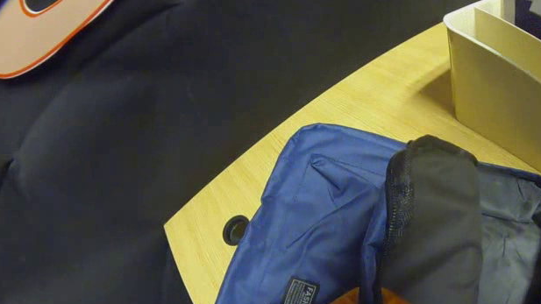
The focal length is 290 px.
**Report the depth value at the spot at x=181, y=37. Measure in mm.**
Looks like 328 mm.

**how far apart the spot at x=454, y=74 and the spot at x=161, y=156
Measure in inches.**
They're about 17.7 in apart.

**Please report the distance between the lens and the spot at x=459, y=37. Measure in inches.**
I'd say 9.5 in.

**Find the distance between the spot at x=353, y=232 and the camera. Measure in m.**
0.260 m or so.

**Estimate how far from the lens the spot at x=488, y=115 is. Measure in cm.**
I'd estimate 28.5 cm.

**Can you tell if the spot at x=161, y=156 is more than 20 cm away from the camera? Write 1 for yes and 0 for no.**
1

